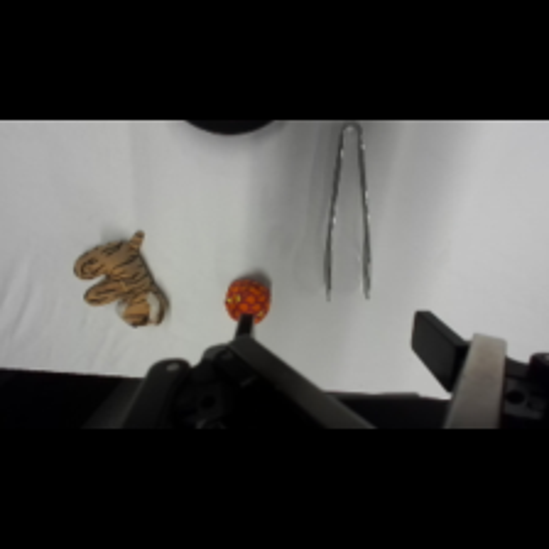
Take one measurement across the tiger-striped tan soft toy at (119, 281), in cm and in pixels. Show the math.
Physical size: about 12.3 cm
Opposite edges: (107, 246), (135, 327)
Size in pixels = sqrt((135 - 107)^2 + (327 - 246)^2) = 86 px
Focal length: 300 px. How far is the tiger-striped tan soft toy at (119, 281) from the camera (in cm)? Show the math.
Distance from the camera = focal length * physical size / size in pixels = 300 * 12.3 / 86 = 42.9 cm
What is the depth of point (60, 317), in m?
0.479
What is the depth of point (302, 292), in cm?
45.9
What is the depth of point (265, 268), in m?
0.445
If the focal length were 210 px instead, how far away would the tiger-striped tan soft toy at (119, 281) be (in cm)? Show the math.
Distance from the camera = focal length * physical size / size in pixels = 210 * 12.3 / 86 = 30.0 cm
